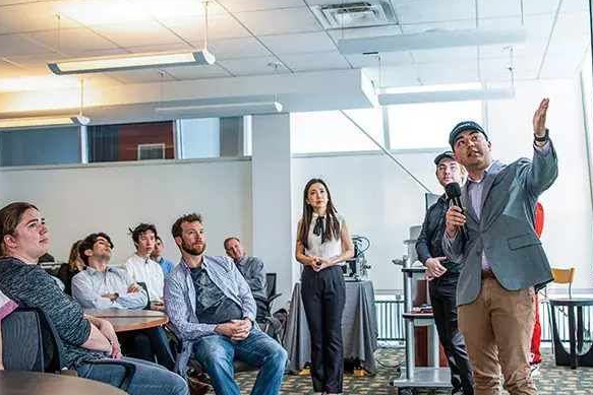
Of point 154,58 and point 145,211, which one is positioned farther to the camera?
point 145,211

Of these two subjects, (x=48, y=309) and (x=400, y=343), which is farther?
(x=400, y=343)

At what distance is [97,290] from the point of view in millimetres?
4884

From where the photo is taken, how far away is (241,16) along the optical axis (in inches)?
254

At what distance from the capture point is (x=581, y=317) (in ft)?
19.7

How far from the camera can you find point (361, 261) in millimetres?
6952

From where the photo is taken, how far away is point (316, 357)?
4.89m

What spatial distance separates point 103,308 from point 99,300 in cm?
19

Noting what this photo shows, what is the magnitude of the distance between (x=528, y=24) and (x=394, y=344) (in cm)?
387

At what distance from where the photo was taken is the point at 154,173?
31.8 ft

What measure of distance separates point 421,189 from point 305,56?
2.29 m

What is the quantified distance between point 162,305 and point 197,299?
6.03ft

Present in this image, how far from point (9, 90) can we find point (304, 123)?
12.3 ft

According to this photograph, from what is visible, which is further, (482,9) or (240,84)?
(240,84)

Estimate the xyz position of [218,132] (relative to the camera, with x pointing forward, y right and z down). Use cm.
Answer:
(954, -104, -87)

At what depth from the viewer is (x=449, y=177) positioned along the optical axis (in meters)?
4.03

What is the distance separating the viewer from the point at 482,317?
286cm

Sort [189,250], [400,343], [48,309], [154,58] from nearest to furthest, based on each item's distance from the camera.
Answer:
[48,309], [189,250], [154,58], [400,343]

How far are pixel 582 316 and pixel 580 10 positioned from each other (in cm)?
271

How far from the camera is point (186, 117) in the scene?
26.8 feet

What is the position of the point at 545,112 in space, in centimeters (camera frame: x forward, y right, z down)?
(248, 88, -30)

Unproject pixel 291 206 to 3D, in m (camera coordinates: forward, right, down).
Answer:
(8.93, -0.06, 0.12)

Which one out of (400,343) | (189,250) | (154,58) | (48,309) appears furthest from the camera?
(400,343)
